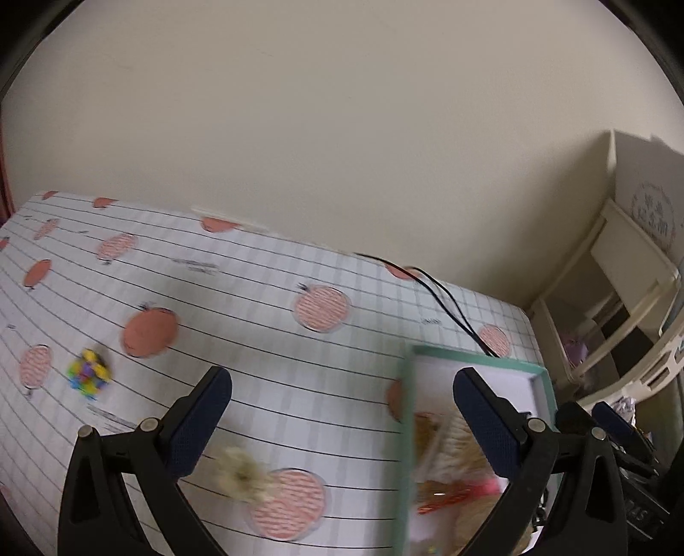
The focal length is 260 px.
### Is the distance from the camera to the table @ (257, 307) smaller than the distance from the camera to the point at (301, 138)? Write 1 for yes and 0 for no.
1

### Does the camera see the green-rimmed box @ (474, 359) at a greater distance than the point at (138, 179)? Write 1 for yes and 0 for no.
0

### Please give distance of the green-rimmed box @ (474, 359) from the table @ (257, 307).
259 millimeters.

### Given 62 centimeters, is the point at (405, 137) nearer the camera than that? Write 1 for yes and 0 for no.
1

